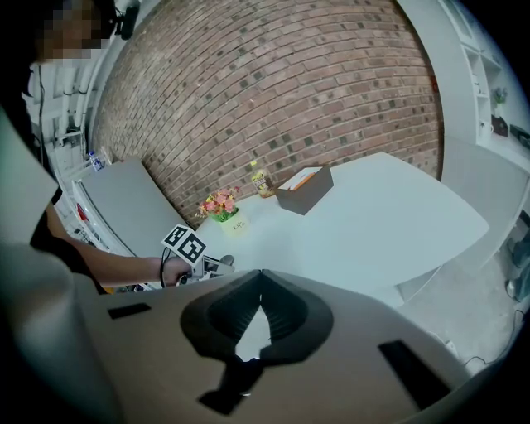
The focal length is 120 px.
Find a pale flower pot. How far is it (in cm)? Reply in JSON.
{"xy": [236, 225], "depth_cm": 49.3}
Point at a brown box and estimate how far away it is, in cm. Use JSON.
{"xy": [299, 200], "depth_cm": 38.5}
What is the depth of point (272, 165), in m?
0.688
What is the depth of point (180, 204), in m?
1.000
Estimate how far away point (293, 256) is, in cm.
30.3
